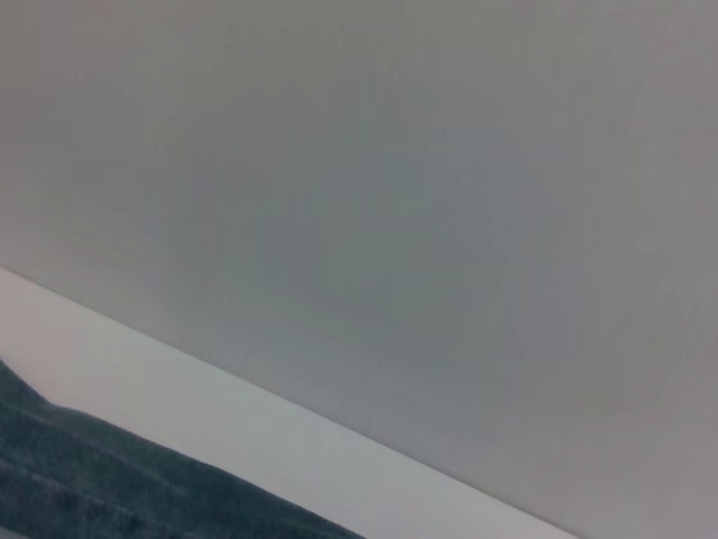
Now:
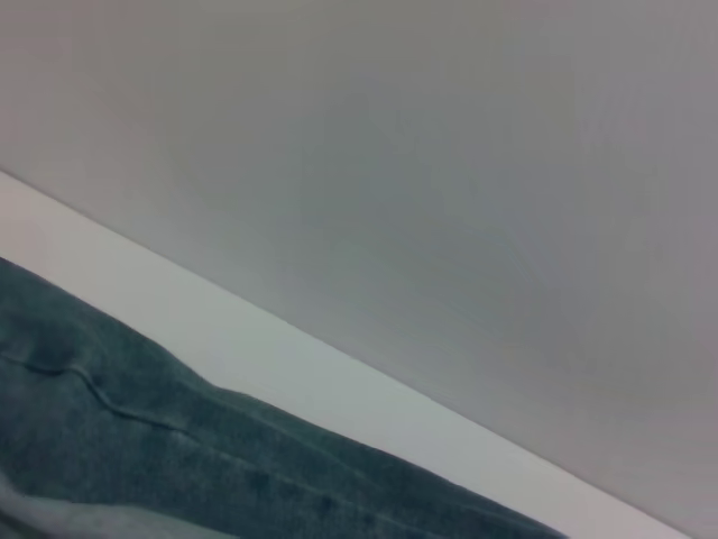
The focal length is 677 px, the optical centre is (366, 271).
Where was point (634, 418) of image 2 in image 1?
[510, 415]
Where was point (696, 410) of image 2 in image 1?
[564, 404]
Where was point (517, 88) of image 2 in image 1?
[379, 105]
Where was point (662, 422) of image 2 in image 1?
[535, 418]
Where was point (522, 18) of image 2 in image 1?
[378, 39]
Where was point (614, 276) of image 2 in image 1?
[481, 281]
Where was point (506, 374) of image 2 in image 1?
[392, 381]
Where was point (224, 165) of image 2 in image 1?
[106, 188]
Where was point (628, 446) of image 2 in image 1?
[507, 443]
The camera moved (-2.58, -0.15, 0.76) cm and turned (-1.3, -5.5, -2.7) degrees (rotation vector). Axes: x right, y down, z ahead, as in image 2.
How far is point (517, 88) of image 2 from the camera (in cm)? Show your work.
Same point in image 1: (379, 105)
Lens distortion: small
Without the rotation = (379, 105) rotated by (1.3, 5.5, 2.7) degrees = (453, 90)
Parallax in x = 453 − 517 = -64 px
Pixels from centre = 453 − 366 = 87 px
Depth = (focal length × move right − pixels from centre × move ahead) ÷ parallax = (677 × (-2.58) − 87 × 0.76) ÷ (-64) = (-1746.66 − 66.12) ÷ (-64) = -1812.78 ÷ (-64) = 28.3 cm
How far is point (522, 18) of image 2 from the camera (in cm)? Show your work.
Same point in image 1: (378, 39)
Lens distortion: small
Without the rotation = (378, 39) rotated by (1.3, 5.5, 2.7) degrees = (455, 22)
Parallax in x = 455 − 522 = -67 px
Pixels from centre = 455 − 366 = 89 px
Depth = (focal length × move right − pixels from centre × move ahead) ÷ parallax = (677 × (-2.58) − 89 × 0.76) ÷ (-67) = (-1746.66 − 67.64) ÷ (-67) = -1814.3 ÷ (-67) = 27.1 cm
